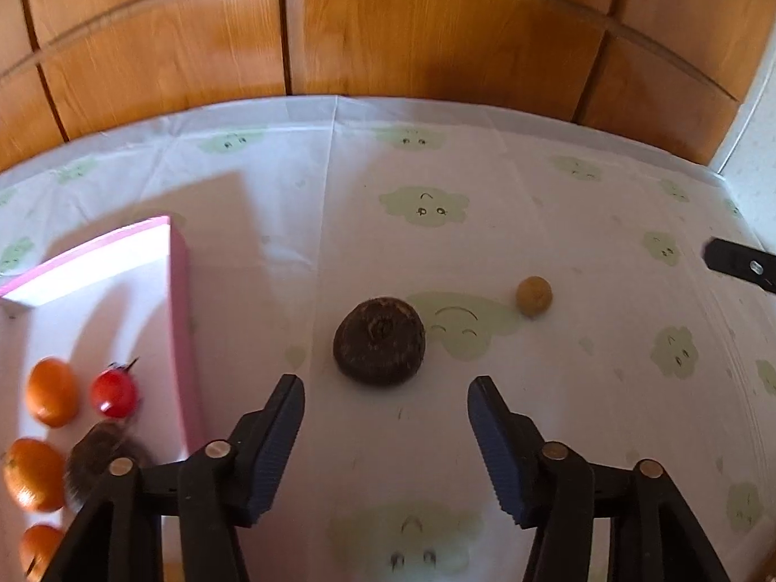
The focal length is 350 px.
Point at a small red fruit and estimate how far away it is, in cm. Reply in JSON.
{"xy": [115, 393], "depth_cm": 12.1}
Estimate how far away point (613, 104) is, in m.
0.364
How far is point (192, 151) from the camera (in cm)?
26.9
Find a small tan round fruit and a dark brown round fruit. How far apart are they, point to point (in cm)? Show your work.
Small tan round fruit: at (535, 296), depth ≈ 18.7 cm
Dark brown round fruit: at (379, 345), depth ≈ 15.4 cm
Offset in the image plane ≈ 9.1 cm
Depth offset = 18.7 − 15.4 = 3.3 cm
Total distance = √(offset in the image plane² + depth offset²) = √(9.1² + 3.3²) = 9.7 cm
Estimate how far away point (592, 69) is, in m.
0.325
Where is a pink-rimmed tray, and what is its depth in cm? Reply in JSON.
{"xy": [182, 325], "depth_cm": 15.5}
